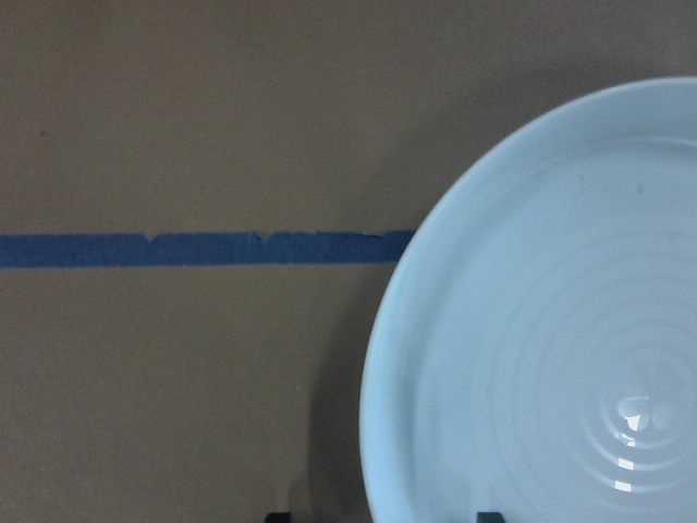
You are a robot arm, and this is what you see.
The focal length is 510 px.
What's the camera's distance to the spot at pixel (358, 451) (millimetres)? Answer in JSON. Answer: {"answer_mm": 155}
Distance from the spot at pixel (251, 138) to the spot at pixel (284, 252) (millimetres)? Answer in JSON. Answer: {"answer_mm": 35}
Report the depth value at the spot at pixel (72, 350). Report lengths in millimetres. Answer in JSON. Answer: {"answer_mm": 147}
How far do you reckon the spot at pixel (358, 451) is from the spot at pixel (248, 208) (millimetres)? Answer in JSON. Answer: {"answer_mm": 81}
